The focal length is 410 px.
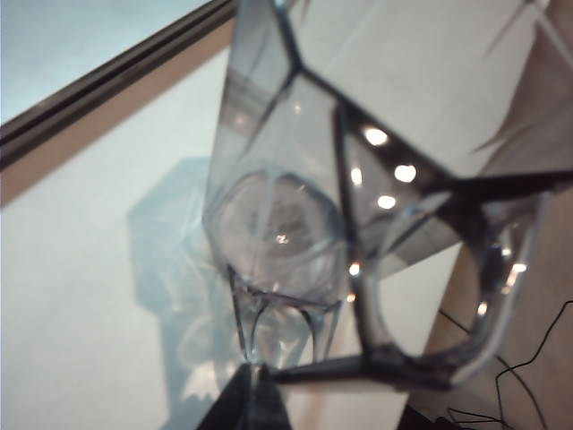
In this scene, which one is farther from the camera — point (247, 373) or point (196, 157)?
point (196, 157)

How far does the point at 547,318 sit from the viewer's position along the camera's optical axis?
1.161 meters

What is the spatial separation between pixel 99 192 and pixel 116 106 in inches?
1.61

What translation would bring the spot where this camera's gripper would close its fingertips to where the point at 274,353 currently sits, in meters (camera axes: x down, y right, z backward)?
(0.011, 0.002, -0.050)

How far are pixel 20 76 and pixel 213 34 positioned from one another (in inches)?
3.81

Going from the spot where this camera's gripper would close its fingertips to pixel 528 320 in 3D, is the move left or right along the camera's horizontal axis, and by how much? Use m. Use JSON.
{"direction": "right", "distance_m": 0.659}

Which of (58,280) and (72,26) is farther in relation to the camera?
(72,26)

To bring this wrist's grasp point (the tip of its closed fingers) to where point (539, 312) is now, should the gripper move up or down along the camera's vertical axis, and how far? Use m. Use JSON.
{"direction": "down", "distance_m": 0.235}

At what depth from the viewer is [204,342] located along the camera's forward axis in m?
0.138

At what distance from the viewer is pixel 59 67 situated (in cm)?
14.3

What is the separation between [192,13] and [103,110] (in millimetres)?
58

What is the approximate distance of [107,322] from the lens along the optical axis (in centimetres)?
13.1

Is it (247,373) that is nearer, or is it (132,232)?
(247,373)

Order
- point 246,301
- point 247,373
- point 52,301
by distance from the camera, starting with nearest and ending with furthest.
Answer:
1. point 247,373
2. point 52,301
3. point 246,301

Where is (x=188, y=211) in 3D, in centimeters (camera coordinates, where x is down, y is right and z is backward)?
(-0.2, -4.1, -15.8)

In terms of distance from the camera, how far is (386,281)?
0.175 metres

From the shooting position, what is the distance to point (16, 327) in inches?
4.78

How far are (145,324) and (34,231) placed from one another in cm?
4.8

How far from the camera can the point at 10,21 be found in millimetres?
144

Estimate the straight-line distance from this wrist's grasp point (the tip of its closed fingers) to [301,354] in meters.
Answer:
0.055

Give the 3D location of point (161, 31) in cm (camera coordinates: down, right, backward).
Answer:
(-7.6, -5.5, -16.8)

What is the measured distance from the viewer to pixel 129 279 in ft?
0.456

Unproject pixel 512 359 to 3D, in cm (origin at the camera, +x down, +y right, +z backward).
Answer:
(37.0, 56.3, -105.4)

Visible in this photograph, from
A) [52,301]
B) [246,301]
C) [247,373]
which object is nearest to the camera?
[247,373]

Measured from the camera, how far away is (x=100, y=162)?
154mm

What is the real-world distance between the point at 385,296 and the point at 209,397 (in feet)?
0.265

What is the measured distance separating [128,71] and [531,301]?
1283mm
